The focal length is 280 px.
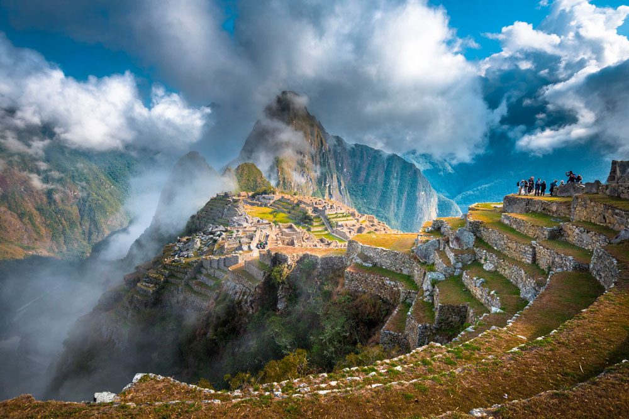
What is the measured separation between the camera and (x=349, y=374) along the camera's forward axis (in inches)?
292

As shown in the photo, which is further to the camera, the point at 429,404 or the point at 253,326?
the point at 253,326

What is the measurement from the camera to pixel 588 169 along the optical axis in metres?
65.1

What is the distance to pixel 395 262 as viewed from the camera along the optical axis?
57.9 feet

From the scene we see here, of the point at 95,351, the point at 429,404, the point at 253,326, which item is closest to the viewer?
the point at 429,404

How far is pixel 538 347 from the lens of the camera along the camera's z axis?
643cm

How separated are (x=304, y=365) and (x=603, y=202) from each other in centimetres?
1395

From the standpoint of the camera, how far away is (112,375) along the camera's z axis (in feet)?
108

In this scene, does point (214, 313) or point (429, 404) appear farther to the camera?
point (214, 313)

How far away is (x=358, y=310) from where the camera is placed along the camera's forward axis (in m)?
17.5

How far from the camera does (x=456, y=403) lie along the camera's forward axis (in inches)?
212

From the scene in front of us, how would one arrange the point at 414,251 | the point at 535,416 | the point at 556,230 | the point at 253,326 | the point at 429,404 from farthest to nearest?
the point at 253,326 > the point at 414,251 > the point at 556,230 > the point at 429,404 > the point at 535,416

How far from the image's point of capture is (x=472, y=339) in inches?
307

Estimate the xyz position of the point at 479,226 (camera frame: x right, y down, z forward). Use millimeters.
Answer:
(8969, 923, 15188)

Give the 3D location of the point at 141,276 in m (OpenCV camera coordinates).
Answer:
(-28.20, 10.99, 45.66)

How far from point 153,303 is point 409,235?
1337 inches

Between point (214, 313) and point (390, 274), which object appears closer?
point (390, 274)

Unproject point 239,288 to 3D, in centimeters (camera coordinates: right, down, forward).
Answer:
(-750, 785, 2791)

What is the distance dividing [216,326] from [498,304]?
79.2 feet

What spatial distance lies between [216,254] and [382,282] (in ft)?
88.9

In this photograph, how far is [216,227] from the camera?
55938 mm

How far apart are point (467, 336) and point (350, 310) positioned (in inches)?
380

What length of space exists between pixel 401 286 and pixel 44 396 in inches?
1978
